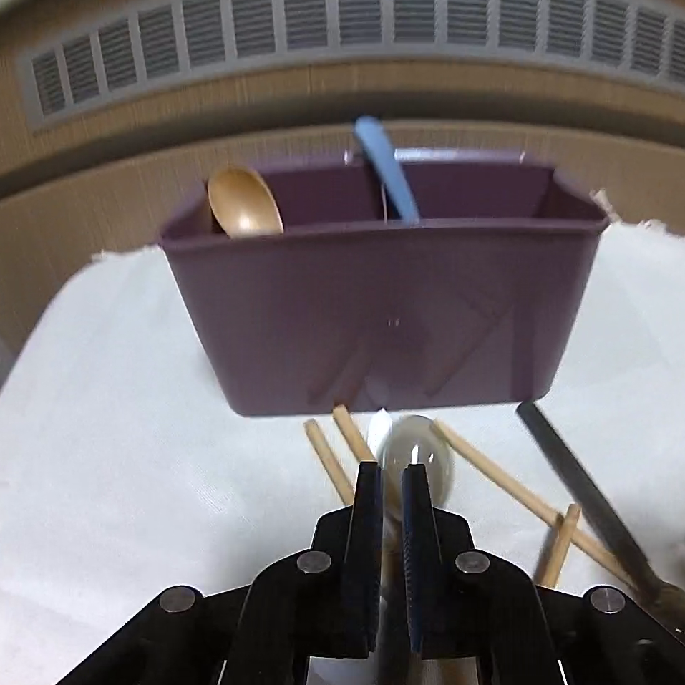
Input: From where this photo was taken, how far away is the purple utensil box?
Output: 17.2 centimetres
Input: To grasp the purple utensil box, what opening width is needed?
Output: 11.0 centimetres
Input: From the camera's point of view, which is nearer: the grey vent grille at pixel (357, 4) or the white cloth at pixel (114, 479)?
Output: The white cloth
